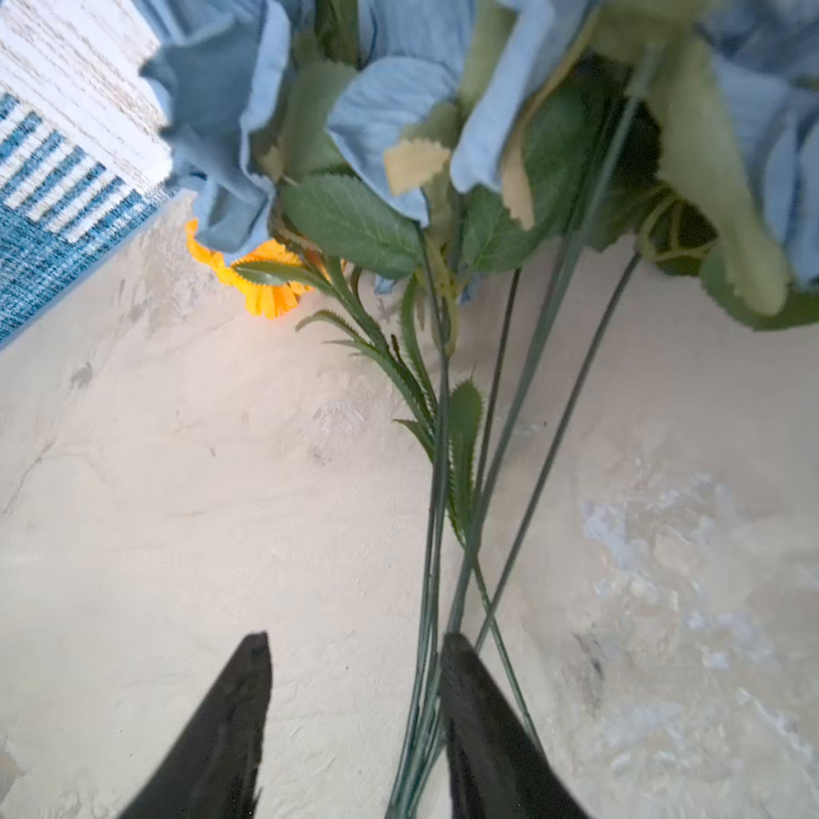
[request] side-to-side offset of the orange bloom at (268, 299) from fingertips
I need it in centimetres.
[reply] 3.9 to the left
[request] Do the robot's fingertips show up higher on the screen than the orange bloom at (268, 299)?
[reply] no
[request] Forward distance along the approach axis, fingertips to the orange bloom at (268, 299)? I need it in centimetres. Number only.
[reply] 16.1
